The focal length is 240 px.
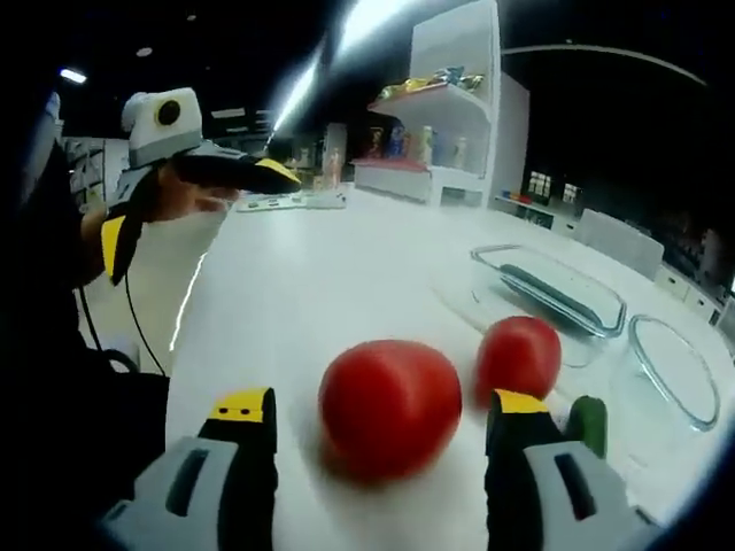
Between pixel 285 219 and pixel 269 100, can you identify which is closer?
pixel 285 219

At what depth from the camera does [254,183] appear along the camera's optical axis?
7.05 inches

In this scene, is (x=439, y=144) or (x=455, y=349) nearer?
(x=455, y=349)

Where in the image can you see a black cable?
[137, 324]

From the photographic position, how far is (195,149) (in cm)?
15.9

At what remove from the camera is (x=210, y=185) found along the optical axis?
18.1 cm

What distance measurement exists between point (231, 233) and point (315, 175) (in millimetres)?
758

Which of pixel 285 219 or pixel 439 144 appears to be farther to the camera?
pixel 439 144

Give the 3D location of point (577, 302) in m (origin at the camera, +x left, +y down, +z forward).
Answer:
(-0.234, 0.030, 0.214)

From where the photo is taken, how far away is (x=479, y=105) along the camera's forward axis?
0.835 m

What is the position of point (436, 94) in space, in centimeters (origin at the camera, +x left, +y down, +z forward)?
(-25.5, -80.6, 82.0)

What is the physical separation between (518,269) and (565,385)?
0.562 feet

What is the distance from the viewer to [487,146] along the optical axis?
0.956m

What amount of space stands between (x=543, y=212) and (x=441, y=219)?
215.4 cm

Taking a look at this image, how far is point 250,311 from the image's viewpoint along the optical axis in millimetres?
223

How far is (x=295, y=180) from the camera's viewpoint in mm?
182

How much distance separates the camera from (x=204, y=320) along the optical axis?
7.72 inches

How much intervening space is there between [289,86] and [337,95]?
107.4cm
